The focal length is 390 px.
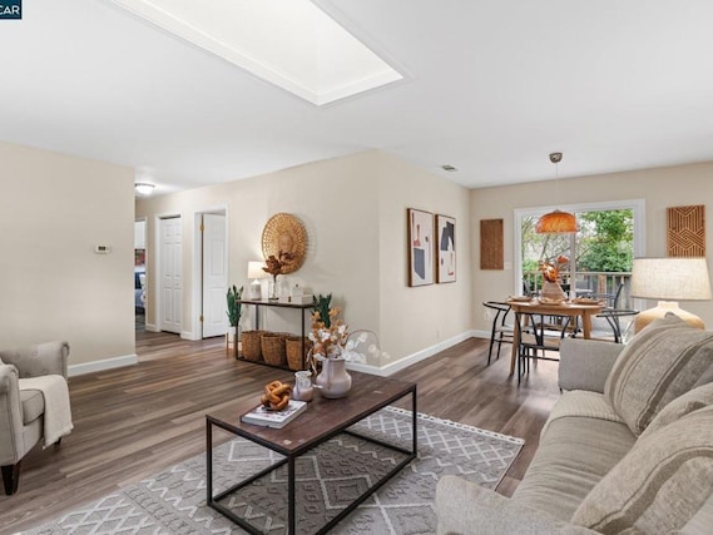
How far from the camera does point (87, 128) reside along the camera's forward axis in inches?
134

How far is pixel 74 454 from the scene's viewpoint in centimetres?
243

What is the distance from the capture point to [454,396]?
3.56m

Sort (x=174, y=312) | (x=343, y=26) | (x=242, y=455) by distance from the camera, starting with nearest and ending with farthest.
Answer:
(x=343, y=26) < (x=242, y=455) < (x=174, y=312)

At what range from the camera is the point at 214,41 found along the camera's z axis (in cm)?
227

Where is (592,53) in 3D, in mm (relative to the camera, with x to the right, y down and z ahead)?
(1376, -1254, 2348)

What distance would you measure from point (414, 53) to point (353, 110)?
2.94 ft

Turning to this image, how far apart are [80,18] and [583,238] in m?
5.97

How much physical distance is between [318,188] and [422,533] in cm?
363

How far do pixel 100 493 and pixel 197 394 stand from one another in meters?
1.58

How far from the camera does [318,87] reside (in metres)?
2.96

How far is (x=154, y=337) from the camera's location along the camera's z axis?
6.25 meters

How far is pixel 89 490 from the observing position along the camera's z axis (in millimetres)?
2051

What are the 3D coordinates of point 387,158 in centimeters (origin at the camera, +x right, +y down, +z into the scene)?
(34, -119, 432)

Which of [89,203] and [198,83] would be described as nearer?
[198,83]

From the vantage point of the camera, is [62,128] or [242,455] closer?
[242,455]

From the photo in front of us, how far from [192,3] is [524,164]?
4.04 m

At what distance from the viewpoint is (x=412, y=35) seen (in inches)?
84.8

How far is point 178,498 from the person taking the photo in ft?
6.50

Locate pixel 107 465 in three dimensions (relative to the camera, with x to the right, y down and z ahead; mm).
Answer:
(-1487, 1179, 2303)

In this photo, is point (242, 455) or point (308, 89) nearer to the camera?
point (242, 455)

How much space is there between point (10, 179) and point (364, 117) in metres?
3.49

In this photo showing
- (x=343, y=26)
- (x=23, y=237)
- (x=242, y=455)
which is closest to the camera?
(x=343, y=26)
